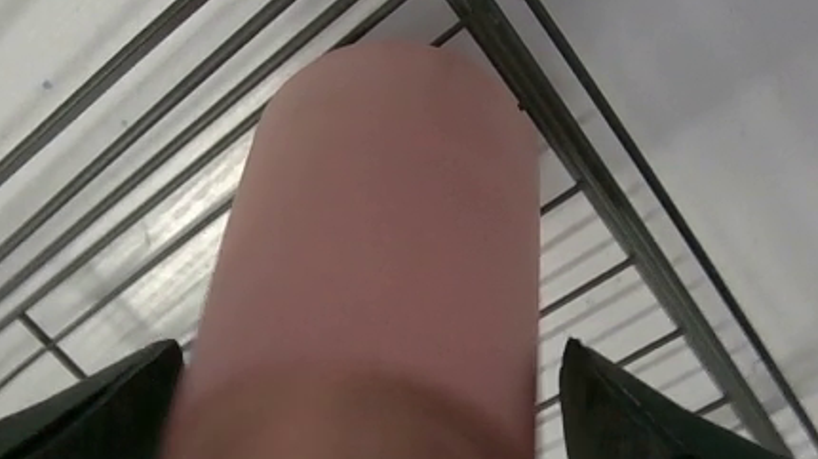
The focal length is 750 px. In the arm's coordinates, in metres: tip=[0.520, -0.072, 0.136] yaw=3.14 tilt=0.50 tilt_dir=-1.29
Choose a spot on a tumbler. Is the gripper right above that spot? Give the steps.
Tumbler: pixel (371, 332)
Spot straight below the gripper: (368, 361)
Error right in the image: about 0.008 m
Error up in the image: about 0.024 m
Image right, in the arm's axes = (cos(yaw), sin(yaw)) = (cos(3.14), sin(3.14)) = (-1.000, 0.002)
Image up, in the arm's axes = (-sin(yaw), cos(yaw)) = (-0.002, -1.000)
Move = error right * image right + error up * image up = 0.008 * (-1.000, 0.002) + 0.024 * (-0.002, -1.000) = (-0.008, -0.024) m
New position = tip + move = (0.520, -0.072) + (-0.008, -0.024) = (0.512, -0.096) m
Distance to move = sqrt((-0.008)^2 + (-0.024)^2) = 0.025 m
Lined up (within 0.02 m)? 0.025 >= 0.02, so no
